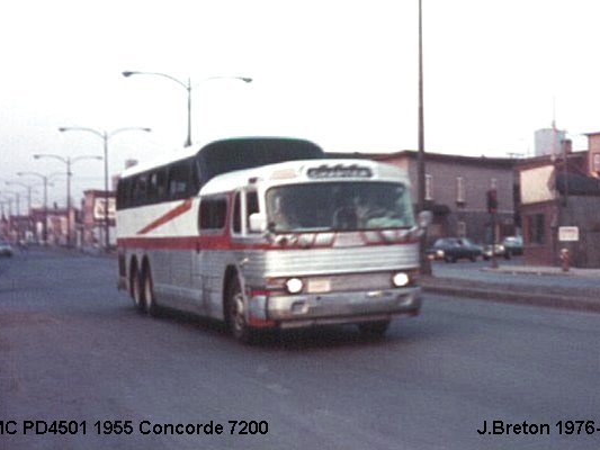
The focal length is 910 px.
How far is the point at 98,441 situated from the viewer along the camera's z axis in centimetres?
754

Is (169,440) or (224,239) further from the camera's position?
(224,239)

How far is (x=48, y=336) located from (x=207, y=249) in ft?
10.9

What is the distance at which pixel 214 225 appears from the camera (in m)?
14.3

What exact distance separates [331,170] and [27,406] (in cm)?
535

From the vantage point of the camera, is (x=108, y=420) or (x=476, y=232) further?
(x=476, y=232)

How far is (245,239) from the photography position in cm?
1277

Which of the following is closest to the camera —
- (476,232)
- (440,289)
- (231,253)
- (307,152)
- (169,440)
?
(169,440)

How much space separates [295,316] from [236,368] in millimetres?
1295

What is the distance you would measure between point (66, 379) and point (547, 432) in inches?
234

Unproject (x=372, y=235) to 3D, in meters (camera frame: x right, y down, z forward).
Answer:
(0.99, 0.15, 12.40)

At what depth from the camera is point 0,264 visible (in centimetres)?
6080

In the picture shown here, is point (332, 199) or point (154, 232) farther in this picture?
point (154, 232)

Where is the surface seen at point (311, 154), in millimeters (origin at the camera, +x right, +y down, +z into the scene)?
(197, -1234, 15882)

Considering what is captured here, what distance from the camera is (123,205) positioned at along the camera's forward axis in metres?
21.6

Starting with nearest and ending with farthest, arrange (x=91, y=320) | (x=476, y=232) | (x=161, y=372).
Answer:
(x=161, y=372)
(x=91, y=320)
(x=476, y=232)

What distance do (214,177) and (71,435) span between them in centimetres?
791

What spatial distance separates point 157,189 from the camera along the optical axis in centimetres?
1844

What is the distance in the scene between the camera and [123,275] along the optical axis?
21880 millimetres

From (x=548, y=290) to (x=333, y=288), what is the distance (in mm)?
9906

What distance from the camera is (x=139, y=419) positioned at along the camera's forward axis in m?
8.28

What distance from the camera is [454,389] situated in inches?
356

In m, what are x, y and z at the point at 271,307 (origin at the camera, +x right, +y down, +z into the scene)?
(-0.37, 1.10, 12.03)
